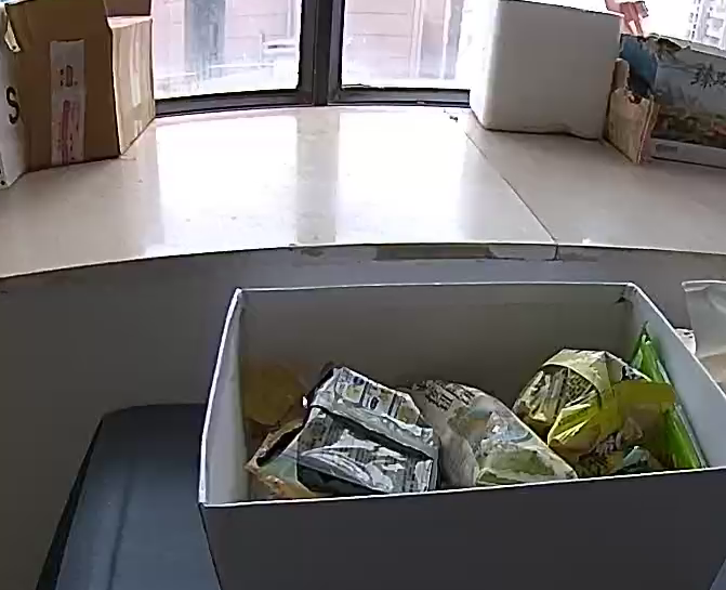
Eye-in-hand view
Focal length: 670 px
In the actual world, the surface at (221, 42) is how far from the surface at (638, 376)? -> 82.8 centimetres
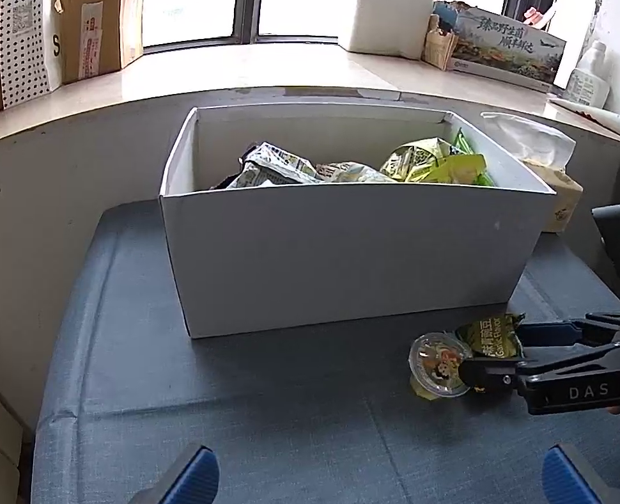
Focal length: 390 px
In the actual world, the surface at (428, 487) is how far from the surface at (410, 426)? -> 4.5 centimetres
